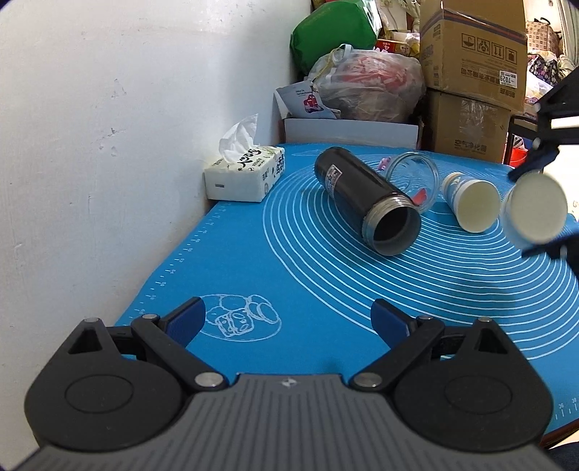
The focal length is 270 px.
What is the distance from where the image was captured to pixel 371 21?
0.657 metres

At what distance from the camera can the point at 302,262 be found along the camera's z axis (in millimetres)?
253

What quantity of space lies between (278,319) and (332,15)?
2.716 feet

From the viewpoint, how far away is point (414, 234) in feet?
0.789

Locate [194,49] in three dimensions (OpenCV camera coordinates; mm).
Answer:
(-130, -252, 281)

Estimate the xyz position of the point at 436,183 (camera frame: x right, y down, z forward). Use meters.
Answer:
(0.188, -0.069, 0.310)

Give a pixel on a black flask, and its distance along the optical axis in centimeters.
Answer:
[366,199], 24.7 centimeters

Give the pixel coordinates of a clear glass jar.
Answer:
(413,174)

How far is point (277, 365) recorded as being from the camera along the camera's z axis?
161 millimetres

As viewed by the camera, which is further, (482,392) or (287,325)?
(287,325)

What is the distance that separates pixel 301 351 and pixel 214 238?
17.3 centimetres

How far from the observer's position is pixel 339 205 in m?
0.294

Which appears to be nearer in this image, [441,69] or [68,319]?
[68,319]

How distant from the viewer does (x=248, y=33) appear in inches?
16.49

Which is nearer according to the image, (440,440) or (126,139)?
(440,440)

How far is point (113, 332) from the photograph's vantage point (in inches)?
3.25

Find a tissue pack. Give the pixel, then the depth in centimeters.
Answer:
(246, 170), 34.5 centimeters

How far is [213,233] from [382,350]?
221mm

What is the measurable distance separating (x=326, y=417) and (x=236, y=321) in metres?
0.156

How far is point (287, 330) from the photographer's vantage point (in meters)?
0.186
